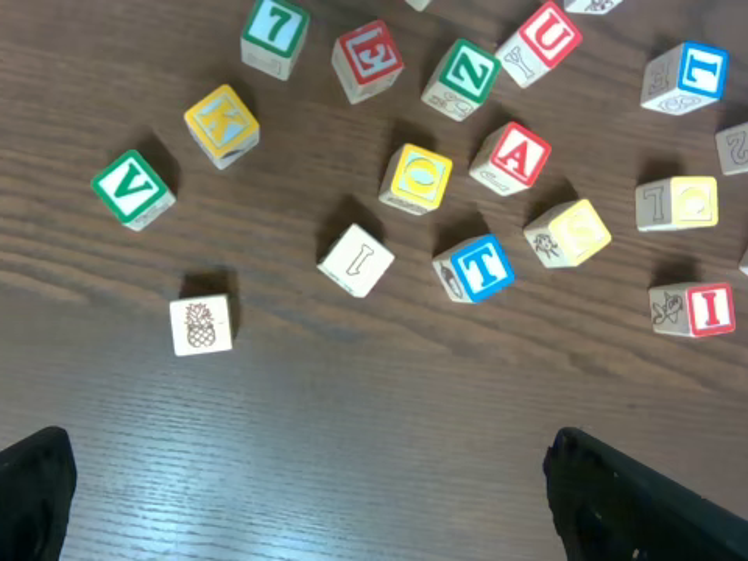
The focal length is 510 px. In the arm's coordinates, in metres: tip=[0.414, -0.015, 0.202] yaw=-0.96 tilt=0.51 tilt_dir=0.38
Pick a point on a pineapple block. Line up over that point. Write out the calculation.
Pineapple block: pixel (200, 314)
Spot straight below the gripper: (260, 351)
Error right in the picture ≈ -0.033 m
Error up in the picture ≈ 0.022 m
Picture right, in the arm's axes = (cos(yaw), sin(yaw)) = (cos(-0.96), sin(-0.96)) = (0.574, -0.819)
Picture up, in the arm's axes = (-sin(yaw), cos(yaw)) = (0.819, 0.574)
Move = error right * picture right + error up * picture up = -0.033 * (0.574, -0.819) + 0.022 * (0.819, 0.574) = (-0.001, 0.040) m
New position = tip + move = (0.414, -0.015) + (-0.001, 0.040) = (0.413, 0.025) m
Distance to move = sqrt((-0.001)^2 + 0.040^2) = 0.040 m
Lined up to begin with (within 0.02 m)? 0.040 >= 0.02, so no
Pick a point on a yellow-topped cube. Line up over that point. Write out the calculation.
Yellow-topped cube: pixel (225, 127)
Spot straight below the gripper: (260, 351)
Error right in the picture ≈ -0.022 m
Error up in the picture ≈ 0.123 m
Picture right, in the arm's axes = (cos(yaw), sin(yaw)) = (cos(-0.96), sin(-0.96)) = (0.574, -0.819)
Picture up, in the arm's axes = (-sin(yaw), cos(yaw)) = (0.819, 0.574)
Move = error right * picture right + error up * picture up = -0.022 * (0.574, -0.819) + 0.123 * (0.819, 0.574) = (0.088, 0.089) m
New position = tip + move = (0.414, -0.015) + (0.088, 0.089) = (0.502, 0.074) m
Distance to move = sqrt(0.088^2 + 0.089^2) = 0.125 m
Lined up to begin with (within 0.02 m)? 0.125 >= 0.02, so no
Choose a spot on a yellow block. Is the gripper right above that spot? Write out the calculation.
Yellow block: pixel (577, 226)
Spot straight below the gripper: (260, 351)
Error right in the picture ≈ 0.181 m
Error up in the picture ≈ 0.074 m
Picture right, in the arm's axes = (cos(yaw), sin(yaw)) = (cos(-0.96), sin(-0.96)) = (0.574, -0.819)
Picture up, in the arm's axes = (-sin(yaw), cos(yaw)) = (0.819, 0.574)
Move = error right * picture right + error up * picture up = 0.181 * (0.574, -0.819) + 0.074 * (0.819, 0.574) = (0.164, -0.106) m
New position = tip + move = (0.414, -0.015) + (0.164, -0.106) = (0.578, -0.121) m
Distance to move = sqrt(0.164^2 + (-0.106)^2) = 0.195 m
Lined up (within 0.02 m)? 0.195 >= 0.02, so no
